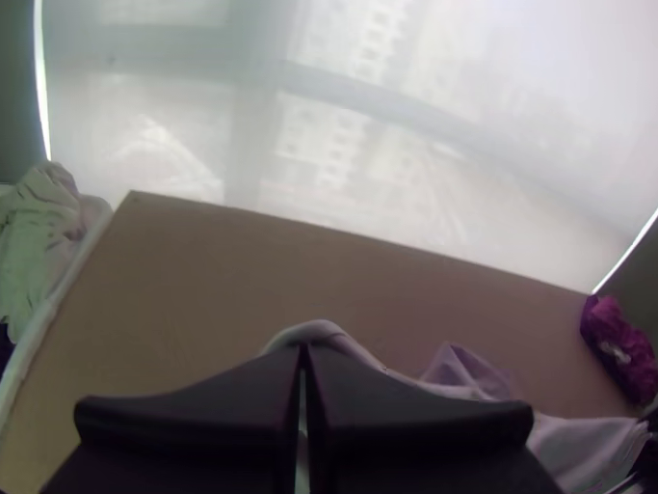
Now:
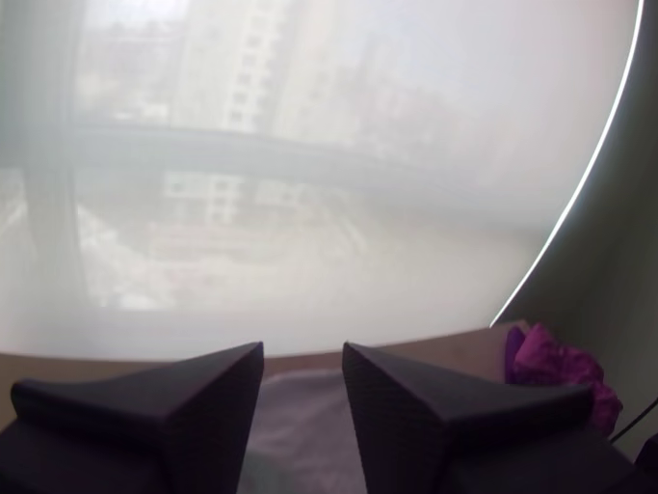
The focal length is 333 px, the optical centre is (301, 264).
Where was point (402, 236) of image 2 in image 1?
[521, 203]
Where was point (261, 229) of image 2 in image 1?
[425, 170]
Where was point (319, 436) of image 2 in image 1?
[457, 307]
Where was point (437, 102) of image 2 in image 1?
[558, 105]
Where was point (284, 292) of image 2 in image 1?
[428, 226]
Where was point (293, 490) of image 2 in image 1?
[439, 333]
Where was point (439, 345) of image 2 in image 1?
[538, 286]
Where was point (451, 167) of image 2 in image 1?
[563, 157]
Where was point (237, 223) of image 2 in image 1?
[409, 161]
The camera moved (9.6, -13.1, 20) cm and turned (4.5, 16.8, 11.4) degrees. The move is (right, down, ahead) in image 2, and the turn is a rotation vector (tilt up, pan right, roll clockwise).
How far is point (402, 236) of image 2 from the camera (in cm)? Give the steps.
Same point in image 1: (521, 203)
Lens distortion: too large to triangulate
Depth by eye ≈ 69.0 cm
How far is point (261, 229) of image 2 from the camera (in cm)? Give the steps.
Same point in image 1: (425, 170)
Lens distortion: too large to triangulate
Depth by eye ≈ 58.4 cm
